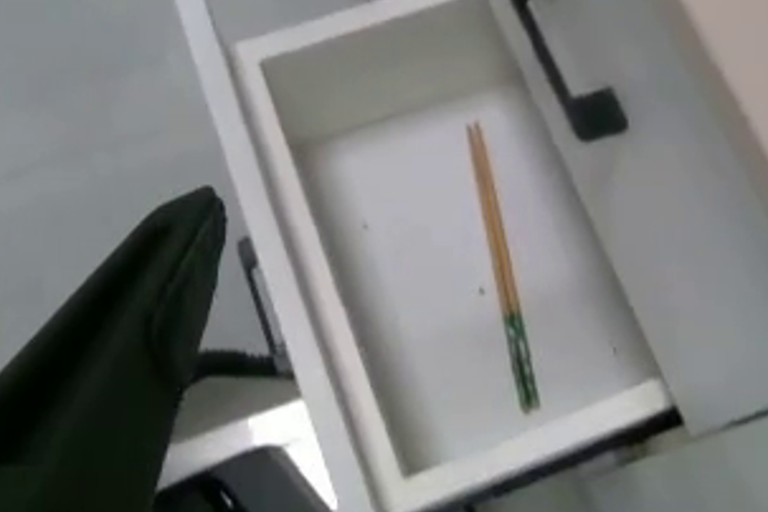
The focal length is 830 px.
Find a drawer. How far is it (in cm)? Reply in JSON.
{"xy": [348, 95], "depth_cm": 63.5}
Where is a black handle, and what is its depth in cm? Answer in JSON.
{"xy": [596, 112], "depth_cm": 37.8}
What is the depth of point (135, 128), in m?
1.082
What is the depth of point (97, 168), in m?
1.069
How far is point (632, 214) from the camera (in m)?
0.406
